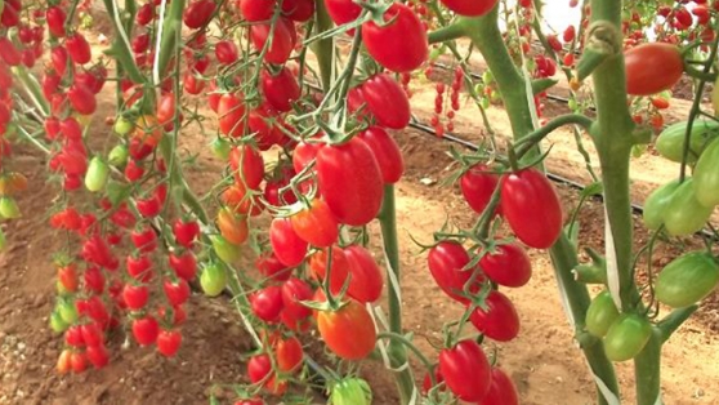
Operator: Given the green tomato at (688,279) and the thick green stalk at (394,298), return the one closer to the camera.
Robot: I'd say the green tomato.
